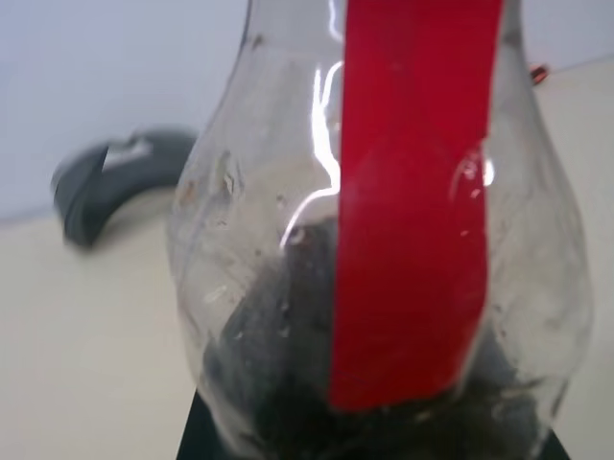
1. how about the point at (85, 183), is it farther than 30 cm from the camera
yes
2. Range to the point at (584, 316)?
16 cm
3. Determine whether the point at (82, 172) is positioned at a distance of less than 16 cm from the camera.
no
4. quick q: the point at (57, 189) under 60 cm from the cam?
yes
